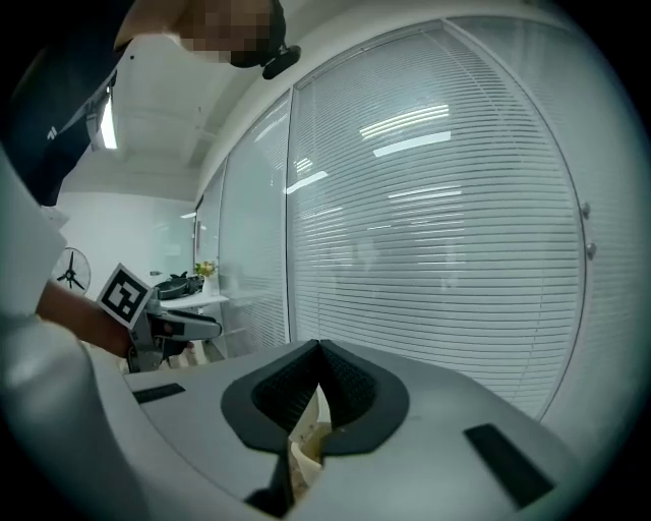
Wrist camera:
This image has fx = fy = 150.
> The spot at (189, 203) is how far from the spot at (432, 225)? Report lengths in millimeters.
Approx. 3665 mm.
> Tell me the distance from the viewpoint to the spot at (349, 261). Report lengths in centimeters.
Approx. 49.9 cm.
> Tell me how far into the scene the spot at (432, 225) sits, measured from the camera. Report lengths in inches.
Approx. 13.7 in.
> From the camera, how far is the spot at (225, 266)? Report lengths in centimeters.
Approx. 113.3 cm.
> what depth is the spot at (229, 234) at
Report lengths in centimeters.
Approx. 108.9 cm.
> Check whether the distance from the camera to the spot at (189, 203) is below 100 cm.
No.
